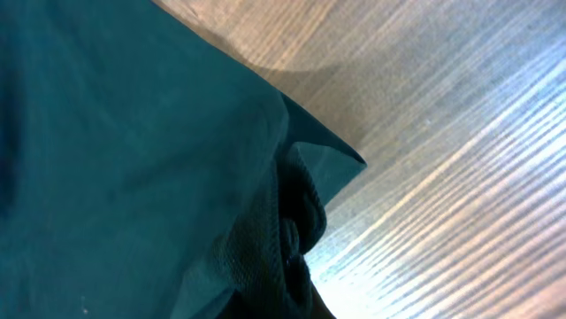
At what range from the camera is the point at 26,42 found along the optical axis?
0.23 meters

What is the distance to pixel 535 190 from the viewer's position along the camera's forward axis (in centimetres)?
17.6

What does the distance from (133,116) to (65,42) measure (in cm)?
7.9

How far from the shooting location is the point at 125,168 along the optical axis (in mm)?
238

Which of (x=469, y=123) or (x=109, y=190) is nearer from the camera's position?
(x=469, y=123)

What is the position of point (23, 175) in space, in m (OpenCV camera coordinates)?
(-0.237, 0.016, 0.262)

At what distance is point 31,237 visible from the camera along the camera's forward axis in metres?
0.28

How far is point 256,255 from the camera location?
7.9cm

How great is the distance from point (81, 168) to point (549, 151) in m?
0.34

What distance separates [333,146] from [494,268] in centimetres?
13.5

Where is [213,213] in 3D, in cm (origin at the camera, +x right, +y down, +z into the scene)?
(-5.2, 4.3, 22.5)

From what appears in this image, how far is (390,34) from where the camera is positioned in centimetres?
17.7

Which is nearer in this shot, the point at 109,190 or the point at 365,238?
the point at 365,238

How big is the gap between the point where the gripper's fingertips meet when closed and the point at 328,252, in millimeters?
130

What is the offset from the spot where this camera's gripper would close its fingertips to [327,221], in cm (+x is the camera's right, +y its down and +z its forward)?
(3.5, 1.1, 11.5)

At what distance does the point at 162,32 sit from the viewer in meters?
0.21

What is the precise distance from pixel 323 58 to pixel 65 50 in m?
0.20

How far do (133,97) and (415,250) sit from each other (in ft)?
0.78

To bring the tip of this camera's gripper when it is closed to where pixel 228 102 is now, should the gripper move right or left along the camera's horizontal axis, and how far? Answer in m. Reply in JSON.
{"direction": "left", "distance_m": 0.037}

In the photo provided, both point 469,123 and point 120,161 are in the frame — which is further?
point 120,161

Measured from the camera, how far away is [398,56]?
17.8 centimetres

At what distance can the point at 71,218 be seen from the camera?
0.857 ft

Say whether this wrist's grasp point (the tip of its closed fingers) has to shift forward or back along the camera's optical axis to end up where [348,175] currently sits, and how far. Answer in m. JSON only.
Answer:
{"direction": "forward", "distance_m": 0.105}

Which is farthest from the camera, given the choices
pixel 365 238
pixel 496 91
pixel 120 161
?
pixel 120 161

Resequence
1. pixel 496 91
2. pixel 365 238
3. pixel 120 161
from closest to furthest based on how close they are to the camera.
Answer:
1. pixel 496 91
2. pixel 365 238
3. pixel 120 161

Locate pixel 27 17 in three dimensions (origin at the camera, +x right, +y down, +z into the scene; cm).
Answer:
(-20.1, -11.2, 22.7)

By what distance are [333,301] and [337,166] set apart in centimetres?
10.8
